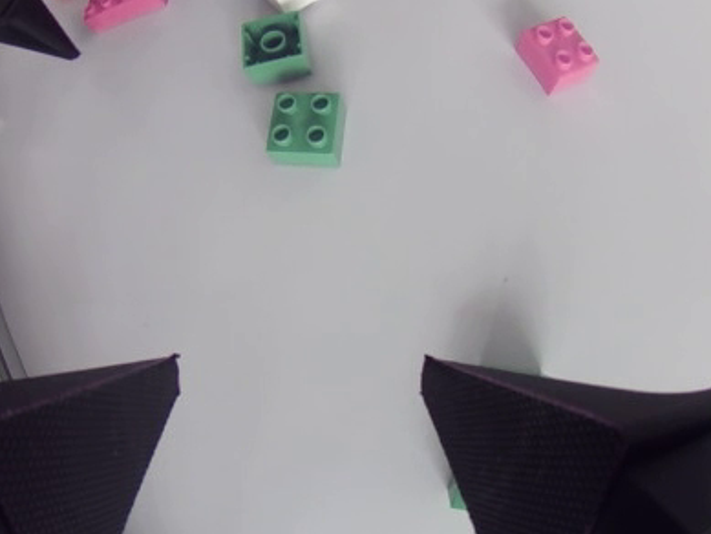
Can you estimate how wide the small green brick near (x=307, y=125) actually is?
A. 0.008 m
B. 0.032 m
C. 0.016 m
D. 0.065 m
B. 0.032 m
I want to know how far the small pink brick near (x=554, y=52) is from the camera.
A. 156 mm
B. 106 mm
A. 156 mm
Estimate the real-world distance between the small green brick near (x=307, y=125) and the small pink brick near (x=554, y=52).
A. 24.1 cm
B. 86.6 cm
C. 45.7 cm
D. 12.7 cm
D. 12.7 cm
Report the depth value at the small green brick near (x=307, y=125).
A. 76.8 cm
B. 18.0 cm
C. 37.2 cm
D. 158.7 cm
B. 18.0 cm
